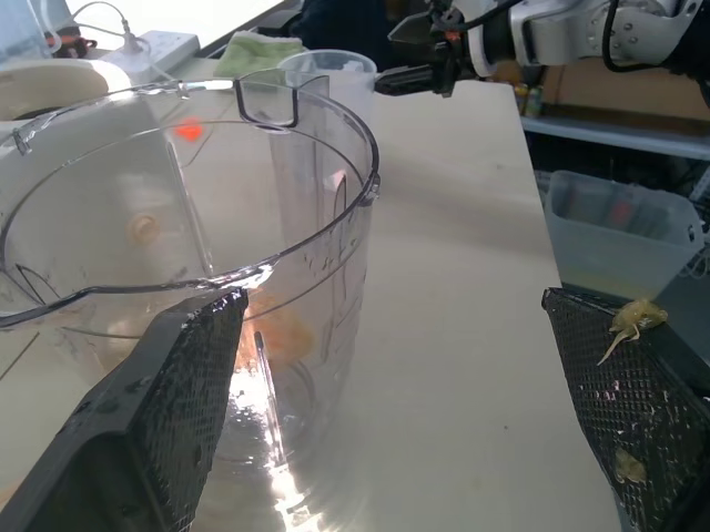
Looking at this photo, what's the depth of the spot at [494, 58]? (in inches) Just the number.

14.8

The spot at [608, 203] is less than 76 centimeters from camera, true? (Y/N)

N.

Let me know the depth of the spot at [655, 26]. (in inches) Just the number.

12.8

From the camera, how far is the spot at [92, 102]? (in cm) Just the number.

17.2

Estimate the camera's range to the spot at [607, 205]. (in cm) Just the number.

129.9

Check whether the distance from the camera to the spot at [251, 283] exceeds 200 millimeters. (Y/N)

N.

